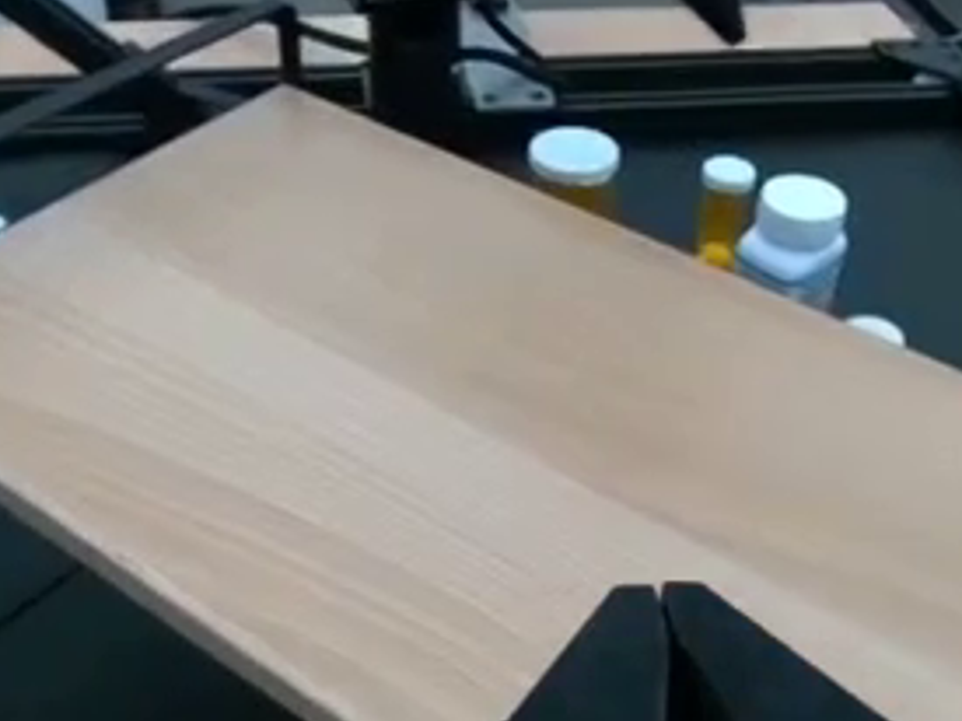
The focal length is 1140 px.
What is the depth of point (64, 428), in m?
0.297
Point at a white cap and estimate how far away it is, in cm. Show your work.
Position in the image: (575, 152)
Edges: (529, 155), (620, 155)
Size in pixels = 620 - 529 = 91 px
True size ≈ 4.5 cm
Depth = focal length × true size / size in pixels = 1140 × 4.5 / 91 = 56.4 cm
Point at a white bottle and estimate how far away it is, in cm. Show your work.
Position in the image: (792, 250)
Edges: (758, 223), (845, 252)
Size in pixels = √((845 - 758)² + (252 - 223)²) = 92 px
True size ≈ 4.3 cm
Depth = focal length × true size / size in pixels = 1140 × 4.3 / 92 = 53.3 cm
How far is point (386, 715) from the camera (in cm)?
24.1
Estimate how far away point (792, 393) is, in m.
0.322
